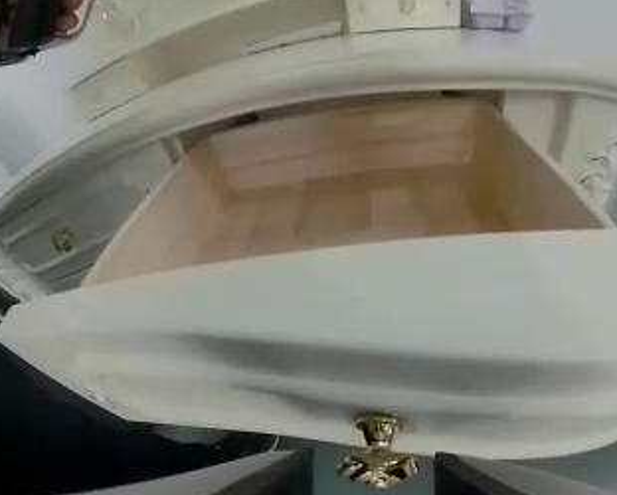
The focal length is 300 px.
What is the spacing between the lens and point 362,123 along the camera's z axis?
29.5 cm

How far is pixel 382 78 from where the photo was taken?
221 millimetres

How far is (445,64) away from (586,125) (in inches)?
6.78

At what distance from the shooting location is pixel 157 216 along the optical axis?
0.252 meters

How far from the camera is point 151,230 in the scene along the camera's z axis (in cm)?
23.9

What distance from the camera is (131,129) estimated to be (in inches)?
11.28

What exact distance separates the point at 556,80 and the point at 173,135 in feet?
1.200

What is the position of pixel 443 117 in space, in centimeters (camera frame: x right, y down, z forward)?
(12.7, -13.3, 27.3)

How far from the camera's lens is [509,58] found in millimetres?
191

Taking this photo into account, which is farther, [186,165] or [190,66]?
[190,66]

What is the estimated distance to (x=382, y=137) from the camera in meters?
0.299

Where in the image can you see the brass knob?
(376, 454)

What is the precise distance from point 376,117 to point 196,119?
0.168 meters

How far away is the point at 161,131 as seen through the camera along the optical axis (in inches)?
11.25

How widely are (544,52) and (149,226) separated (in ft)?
1.157

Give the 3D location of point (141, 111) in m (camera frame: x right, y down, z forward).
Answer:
(-0.160, -0.132, 0.275)

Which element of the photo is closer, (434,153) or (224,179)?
(434,153)
